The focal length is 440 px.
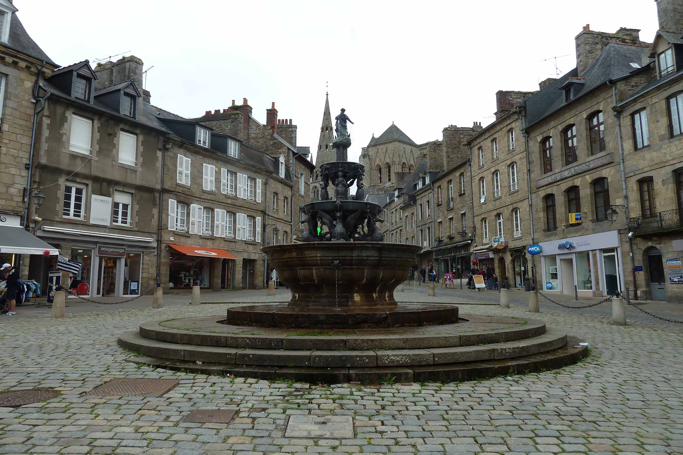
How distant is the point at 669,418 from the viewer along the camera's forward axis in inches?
150

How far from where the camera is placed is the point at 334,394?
4449 mm

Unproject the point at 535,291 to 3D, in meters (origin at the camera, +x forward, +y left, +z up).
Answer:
(13.73, -5.99, -1.97)

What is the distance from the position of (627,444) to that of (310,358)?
3.06 metres

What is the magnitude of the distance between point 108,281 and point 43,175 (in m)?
5.81

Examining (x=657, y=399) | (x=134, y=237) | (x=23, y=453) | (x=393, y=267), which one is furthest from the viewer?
(x=134, y=237)

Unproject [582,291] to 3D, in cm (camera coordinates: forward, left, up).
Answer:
(2134, -1158, -308)

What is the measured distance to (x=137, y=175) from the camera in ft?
73.6

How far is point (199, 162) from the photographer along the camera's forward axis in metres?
26.5

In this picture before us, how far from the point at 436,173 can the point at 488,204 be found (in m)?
10.0

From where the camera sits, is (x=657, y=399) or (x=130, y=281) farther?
(x=130, y=281)

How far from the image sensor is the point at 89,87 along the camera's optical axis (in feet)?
67.4

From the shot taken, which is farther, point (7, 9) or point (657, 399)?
point (7, 9)

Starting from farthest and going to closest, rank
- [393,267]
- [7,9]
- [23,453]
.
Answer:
[7,9] > [393,267] > [23,453]

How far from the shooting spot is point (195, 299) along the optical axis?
16844 mm

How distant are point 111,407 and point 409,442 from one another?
8.74ft

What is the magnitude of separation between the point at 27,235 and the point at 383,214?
1834 inches

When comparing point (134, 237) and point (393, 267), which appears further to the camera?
point (134, 237)

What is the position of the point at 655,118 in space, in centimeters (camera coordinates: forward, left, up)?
(1755, -1240, 430)

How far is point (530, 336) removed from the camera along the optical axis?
6621mm

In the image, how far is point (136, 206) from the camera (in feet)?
73.4

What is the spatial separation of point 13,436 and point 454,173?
3382cm

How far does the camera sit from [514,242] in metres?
27.0
